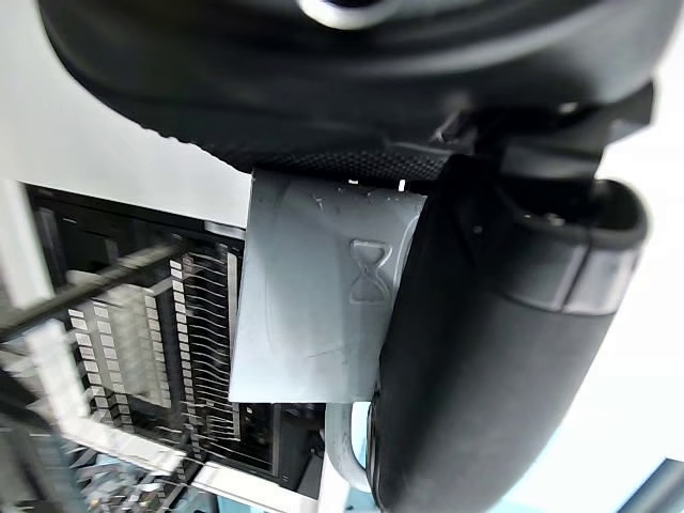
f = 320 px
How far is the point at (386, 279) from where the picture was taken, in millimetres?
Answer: 82 millimetres.
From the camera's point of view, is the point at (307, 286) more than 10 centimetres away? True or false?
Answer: False.
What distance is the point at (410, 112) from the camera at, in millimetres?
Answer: 48 millimetres.
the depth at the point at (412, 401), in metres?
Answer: 0.062 metres.
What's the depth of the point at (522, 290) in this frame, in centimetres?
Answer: 4.4 centimetres.
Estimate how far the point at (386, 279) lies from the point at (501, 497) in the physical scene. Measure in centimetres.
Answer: 5.1 centimetres.
